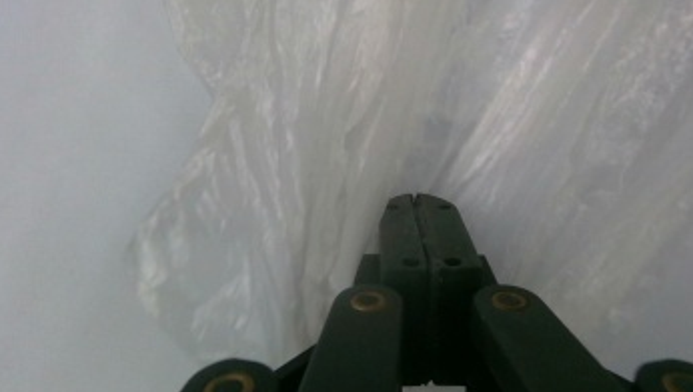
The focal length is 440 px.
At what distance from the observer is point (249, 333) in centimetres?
11.7

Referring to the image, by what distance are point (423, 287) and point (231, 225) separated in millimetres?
62

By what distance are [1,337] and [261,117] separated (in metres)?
0.11

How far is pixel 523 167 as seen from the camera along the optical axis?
0.338ft

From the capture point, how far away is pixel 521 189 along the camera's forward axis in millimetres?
103

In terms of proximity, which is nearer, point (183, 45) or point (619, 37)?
point (619, 37)

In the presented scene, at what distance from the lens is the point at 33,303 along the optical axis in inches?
5.55

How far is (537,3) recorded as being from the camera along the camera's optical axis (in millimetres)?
95

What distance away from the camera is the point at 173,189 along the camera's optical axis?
0.397 feet

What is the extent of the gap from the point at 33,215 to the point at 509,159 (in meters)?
0.15

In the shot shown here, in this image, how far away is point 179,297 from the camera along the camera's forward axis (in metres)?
0.12

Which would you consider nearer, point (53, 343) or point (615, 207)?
point (615, 207)

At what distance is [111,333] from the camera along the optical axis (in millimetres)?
134

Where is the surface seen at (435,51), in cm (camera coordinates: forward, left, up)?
(10.6, -2.2, 3.6)

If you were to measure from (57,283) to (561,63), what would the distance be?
15.7cm

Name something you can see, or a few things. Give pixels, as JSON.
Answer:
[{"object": "film", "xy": [329, 123]}]

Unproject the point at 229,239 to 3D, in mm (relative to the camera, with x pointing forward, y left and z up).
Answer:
(120, 32, -12)
